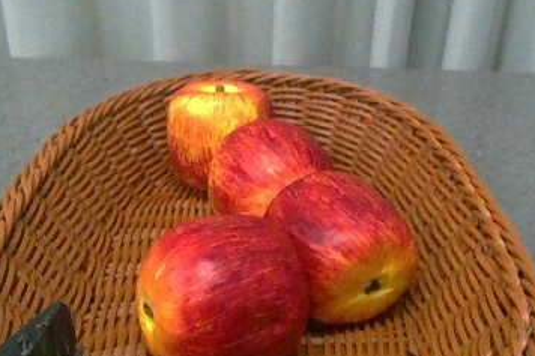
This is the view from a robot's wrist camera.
Query: Should the jaws be shifted right to match up with the apples located at (226, 295)?
Result: No.
Query: how far away is the apples located at (226, 295) from the camera in this shot
Result: 23.0 cm.
